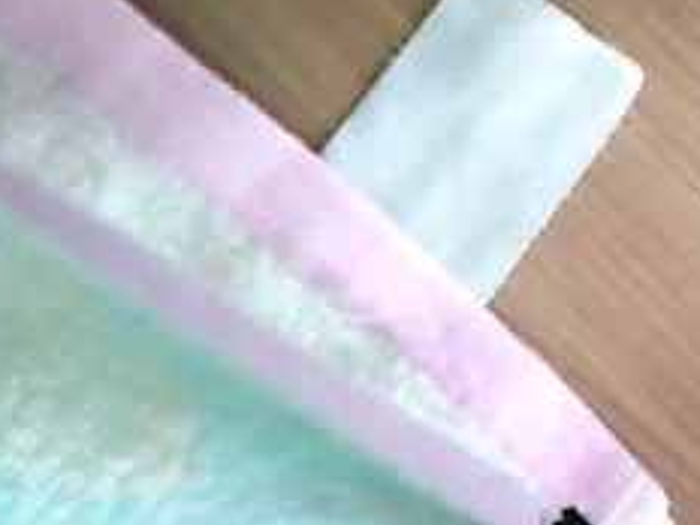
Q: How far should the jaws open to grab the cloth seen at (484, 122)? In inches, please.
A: 1.1 inches, roughly.
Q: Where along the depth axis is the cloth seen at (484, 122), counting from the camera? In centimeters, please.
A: It's roughly 18.3 centimeters from the lens.
